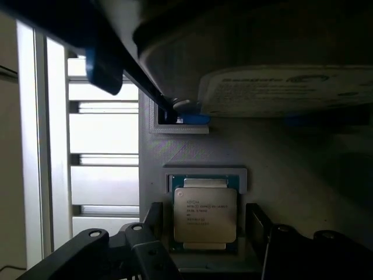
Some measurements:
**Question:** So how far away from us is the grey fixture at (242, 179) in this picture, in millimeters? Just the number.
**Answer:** 151

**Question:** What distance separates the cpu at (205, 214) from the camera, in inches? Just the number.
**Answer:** 5.9

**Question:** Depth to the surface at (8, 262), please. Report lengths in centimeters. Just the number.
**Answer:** 105.0

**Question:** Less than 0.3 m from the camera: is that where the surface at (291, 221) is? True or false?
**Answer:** true

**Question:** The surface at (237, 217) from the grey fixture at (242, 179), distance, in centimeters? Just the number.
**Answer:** 2.9

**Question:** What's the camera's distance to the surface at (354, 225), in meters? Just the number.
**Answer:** 0.162

